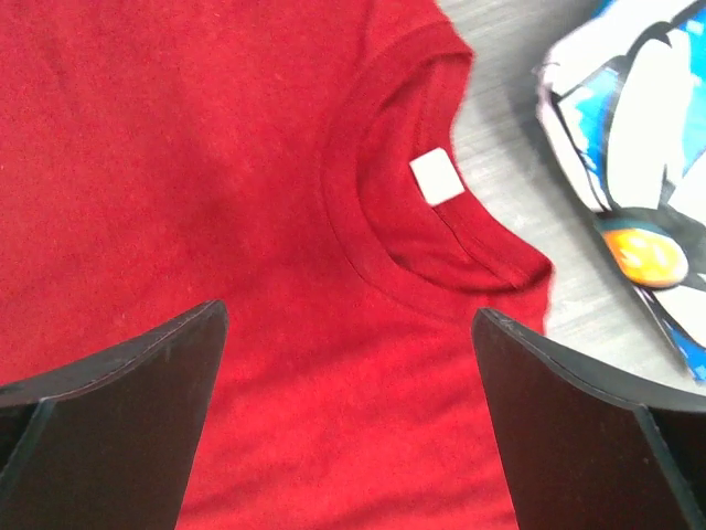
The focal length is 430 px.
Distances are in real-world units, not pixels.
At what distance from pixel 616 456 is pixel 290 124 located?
0.218 metres

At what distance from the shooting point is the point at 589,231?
0.261m

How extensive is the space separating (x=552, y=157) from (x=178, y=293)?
23.2cm

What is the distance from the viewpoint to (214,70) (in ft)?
0.771

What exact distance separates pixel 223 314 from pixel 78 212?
145 millimetres

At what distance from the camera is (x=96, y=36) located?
23.0 cm

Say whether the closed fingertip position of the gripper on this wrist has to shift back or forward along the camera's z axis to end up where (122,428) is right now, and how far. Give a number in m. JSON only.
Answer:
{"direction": "back", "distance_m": 0.064}

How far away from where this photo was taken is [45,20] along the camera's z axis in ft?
0.747

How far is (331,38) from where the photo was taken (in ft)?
0.778

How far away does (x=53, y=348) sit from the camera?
0.800 feet

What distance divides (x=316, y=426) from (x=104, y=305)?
141 mm

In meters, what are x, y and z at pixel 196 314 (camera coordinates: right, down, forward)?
(-0.047, 0.015, 0.128)

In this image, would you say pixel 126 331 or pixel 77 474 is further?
pixel 126 331

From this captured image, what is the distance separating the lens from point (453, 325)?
256 millimetres

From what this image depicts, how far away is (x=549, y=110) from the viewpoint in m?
0.206

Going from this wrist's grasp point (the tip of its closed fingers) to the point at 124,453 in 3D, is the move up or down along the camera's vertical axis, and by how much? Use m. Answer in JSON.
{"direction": "down", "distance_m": 0.020}

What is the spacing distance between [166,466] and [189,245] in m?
0.158

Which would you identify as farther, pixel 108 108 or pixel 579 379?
pixel 108 108

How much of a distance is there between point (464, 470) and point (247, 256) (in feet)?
0.615

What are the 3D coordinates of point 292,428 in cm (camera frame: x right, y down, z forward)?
(-3.7, 9.8, 25.8)

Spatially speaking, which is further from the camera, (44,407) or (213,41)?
(213,41)

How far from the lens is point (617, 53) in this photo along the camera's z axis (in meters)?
0.190

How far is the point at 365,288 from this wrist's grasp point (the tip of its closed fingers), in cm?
10.3

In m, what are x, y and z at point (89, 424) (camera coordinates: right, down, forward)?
(-0.046, 0.028, 0.074)

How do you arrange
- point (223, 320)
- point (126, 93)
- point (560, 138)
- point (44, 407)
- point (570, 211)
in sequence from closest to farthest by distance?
point (44, 407) → point (223, 320) → point (560, 138) → point (126, 93) → point (570, 211)

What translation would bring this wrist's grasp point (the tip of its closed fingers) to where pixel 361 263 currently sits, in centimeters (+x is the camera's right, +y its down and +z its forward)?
(0.7, -1.9, 10.1)

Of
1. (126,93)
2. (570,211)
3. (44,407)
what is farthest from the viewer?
(570,211)
